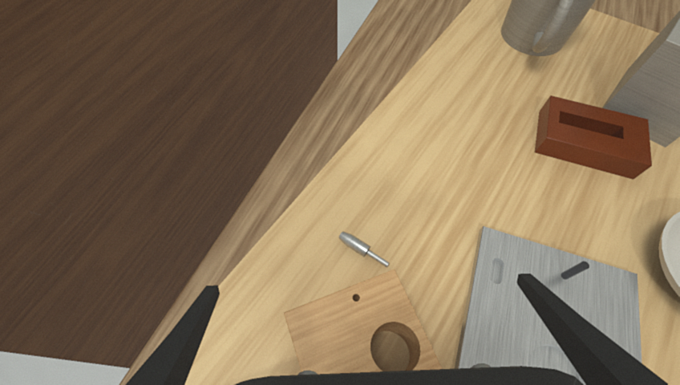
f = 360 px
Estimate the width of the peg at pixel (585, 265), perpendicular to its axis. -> 0.5 cm
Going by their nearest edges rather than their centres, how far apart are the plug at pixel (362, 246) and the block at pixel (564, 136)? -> 16.6 cm
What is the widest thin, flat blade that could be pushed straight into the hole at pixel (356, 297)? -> 0.5 cm
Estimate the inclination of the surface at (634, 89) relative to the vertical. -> 0 deg
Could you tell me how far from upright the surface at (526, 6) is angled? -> 1 deg
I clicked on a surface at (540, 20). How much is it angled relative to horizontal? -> 88 deg
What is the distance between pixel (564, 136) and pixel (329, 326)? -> 24.1 cm
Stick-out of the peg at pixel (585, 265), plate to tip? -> 2.4 cm
